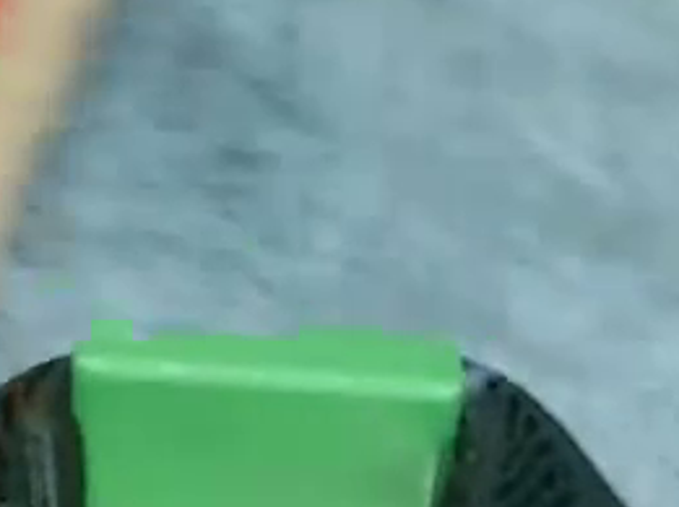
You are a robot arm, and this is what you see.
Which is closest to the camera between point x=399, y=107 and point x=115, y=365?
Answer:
Point x=115, y=365 is in front.
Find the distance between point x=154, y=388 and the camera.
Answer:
Estimated at 11 cm.
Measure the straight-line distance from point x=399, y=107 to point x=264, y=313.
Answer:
3 cm or so.
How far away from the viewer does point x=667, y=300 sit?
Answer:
Point x=667, y=300 sits about 16 cm away.
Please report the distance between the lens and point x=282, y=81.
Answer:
Depth: 15 cm.
